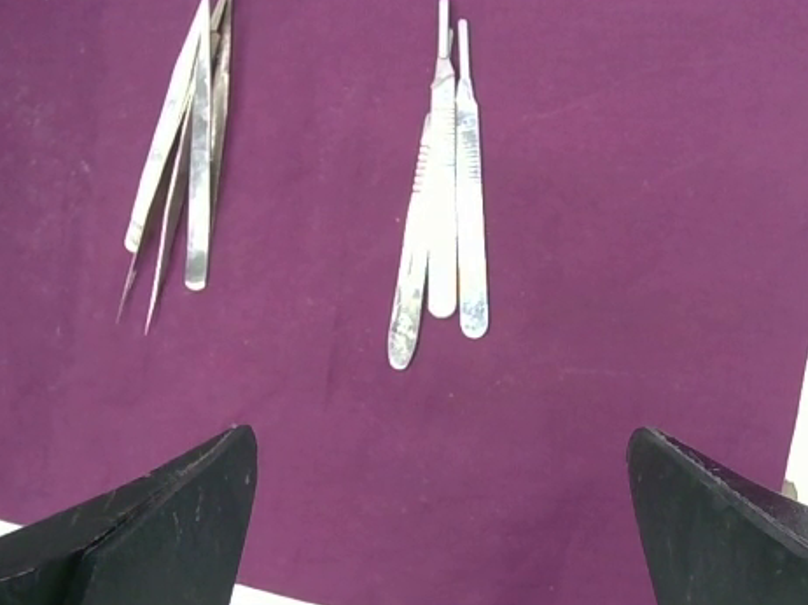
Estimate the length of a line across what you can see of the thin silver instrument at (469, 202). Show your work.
Real size ≈ 12.6 cm
Endpoints: (462, 20), (475, 338)
Size in the image = sqrt((475 - 462)^2 + (338 - 20)^2) = 318 px
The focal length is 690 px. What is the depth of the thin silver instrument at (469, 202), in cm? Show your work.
Distance from the camera = focal length * real size / size in the image = 690 * 12.6 / 318 = 27.3 cm
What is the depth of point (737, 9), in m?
0.248
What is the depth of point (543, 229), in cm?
26.7
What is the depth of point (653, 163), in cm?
25.7
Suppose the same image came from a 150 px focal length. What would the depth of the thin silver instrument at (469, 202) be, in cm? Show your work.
Distance from the camera = focal length * real size / size in the image = 150 * 12.6 / 318 = 5.9 cm
